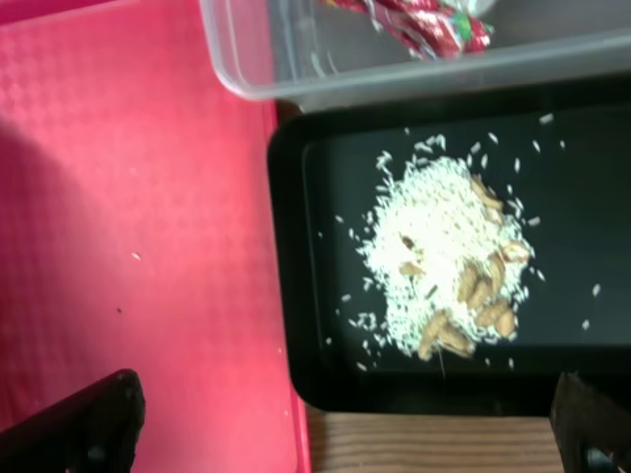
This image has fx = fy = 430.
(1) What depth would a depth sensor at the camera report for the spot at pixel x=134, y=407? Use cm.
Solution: 9.5 cm.
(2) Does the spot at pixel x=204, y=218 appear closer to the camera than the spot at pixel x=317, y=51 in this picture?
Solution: No.
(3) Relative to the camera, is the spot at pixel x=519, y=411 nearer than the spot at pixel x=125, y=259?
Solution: Yes.
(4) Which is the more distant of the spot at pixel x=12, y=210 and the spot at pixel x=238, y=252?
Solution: The spot at pixel x=12, y=210.
